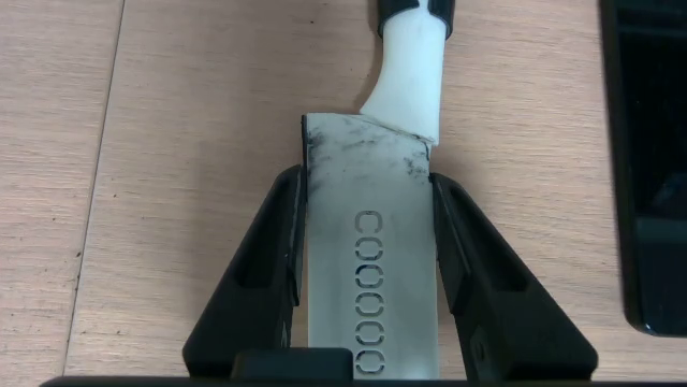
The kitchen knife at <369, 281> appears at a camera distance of 4.7 inches.
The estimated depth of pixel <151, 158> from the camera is 5.7 inches.
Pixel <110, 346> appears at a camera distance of 5.2 inches.
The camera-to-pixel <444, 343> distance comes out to 5.1 inches.
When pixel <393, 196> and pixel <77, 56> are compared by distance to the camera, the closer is pixel <393, 196>.
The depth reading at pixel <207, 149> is 5.7 inches.
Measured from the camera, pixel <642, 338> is 5.8 inches away.
